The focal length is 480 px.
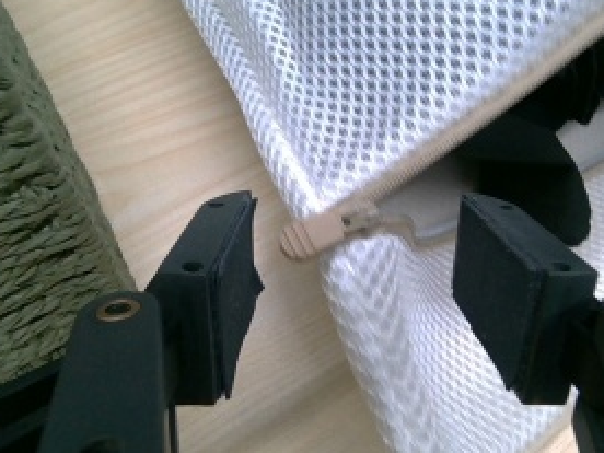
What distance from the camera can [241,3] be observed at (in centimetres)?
15.3

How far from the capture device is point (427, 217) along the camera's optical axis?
0.17m

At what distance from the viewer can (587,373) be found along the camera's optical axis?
7.0 cm

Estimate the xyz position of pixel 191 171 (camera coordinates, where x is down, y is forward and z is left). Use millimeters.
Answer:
(-23, 201, 46)

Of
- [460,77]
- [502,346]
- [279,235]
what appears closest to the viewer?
[502,346]

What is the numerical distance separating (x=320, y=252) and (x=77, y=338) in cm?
6.2

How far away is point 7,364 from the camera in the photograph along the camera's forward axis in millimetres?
143

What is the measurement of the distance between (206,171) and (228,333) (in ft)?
0.42

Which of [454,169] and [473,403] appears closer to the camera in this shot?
[473,403]

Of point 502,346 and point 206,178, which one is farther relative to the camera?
point 206,178

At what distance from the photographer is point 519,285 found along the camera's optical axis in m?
0.08

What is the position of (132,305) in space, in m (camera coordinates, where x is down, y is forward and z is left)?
(0.012, 0.072, 0.025)

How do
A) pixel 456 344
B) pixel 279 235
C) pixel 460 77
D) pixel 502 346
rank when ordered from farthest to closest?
pixel 279 235, pixel 456 344, pixel 460 77, pixel 502 346

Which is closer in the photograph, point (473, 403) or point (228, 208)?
point (228, 208)

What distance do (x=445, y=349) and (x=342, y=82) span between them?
0.09 meters

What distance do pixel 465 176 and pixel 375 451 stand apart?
0.10 m

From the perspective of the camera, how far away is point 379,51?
0.395 ft

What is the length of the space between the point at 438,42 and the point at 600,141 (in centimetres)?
12.1

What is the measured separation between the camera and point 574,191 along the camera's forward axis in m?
0.16

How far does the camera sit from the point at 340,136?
12.3cm

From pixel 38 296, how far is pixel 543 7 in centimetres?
14.3

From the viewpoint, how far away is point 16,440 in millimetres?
62

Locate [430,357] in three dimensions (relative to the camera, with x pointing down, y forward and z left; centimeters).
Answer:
(4.0, 14.2, -3.9)
